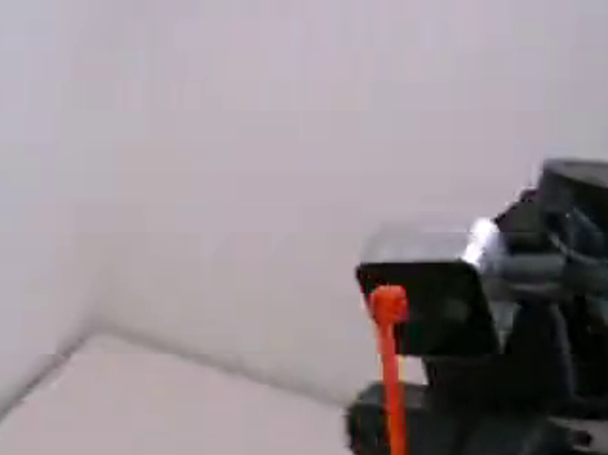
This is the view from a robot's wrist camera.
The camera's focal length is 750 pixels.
farthest of the point at (212, 318) and the point at (69, 77)	The point at (212, 318)
the point at (105, 31) depth from viewpoint	93.6 cm
the point at (243, 410) camera depth	94.3 cm
dist the point at (246, 452) to the point at (174, 288)	27.0 cm
distance camera to the point at (246, 452)	85.4 cm
the point at (357, 383) depth estimate	101.4 cm
